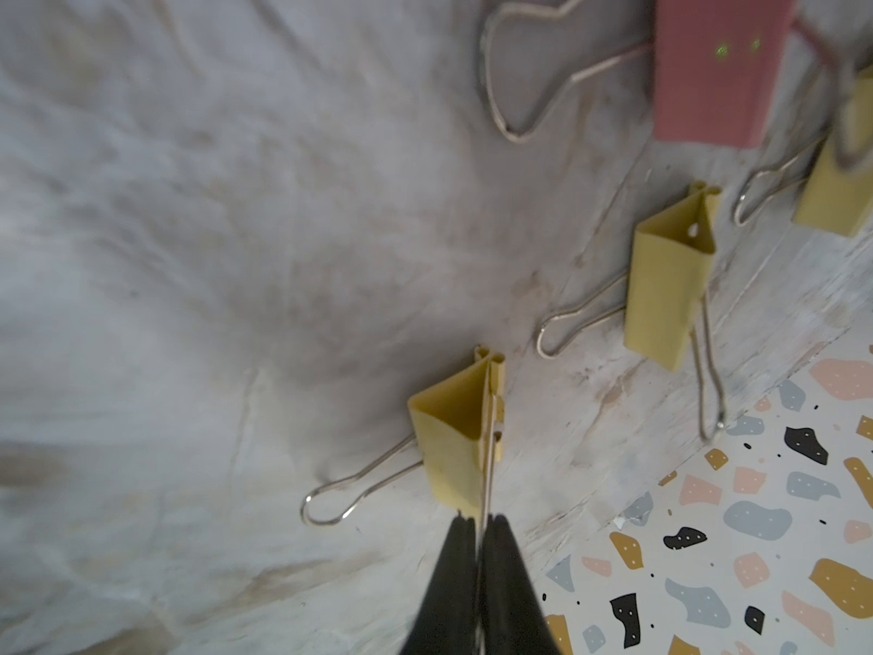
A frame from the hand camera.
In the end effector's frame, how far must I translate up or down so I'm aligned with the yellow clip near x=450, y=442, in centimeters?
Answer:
Up: 2.0 cm
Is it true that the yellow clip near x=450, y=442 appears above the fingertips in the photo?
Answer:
Yes
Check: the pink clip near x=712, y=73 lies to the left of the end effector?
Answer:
No
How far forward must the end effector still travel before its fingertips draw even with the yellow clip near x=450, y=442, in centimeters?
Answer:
About 1.0 cm
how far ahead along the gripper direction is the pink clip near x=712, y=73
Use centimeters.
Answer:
About 1.5 cm
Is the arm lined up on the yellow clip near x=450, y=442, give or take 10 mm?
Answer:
No
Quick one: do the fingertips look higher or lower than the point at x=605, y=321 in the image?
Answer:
Lower
